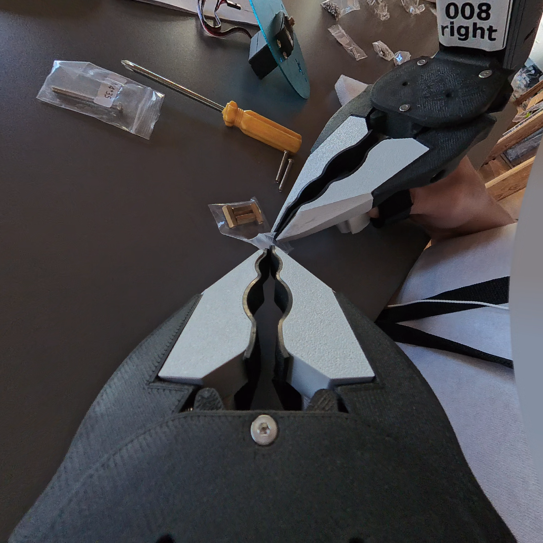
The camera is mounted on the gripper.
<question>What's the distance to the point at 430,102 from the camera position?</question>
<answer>0.137 metres</answer>
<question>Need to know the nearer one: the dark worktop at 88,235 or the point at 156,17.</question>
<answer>The dark worktop at 88,235</answer>
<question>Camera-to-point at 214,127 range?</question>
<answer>0.187 metres</answer>
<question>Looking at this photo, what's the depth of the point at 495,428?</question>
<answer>0.116 metres</answer>
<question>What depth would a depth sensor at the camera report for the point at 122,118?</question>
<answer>0.152 metres</answer>
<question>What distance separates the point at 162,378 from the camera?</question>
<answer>0.065 metres</answer>
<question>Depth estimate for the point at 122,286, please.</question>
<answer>0.122 metres</answer>
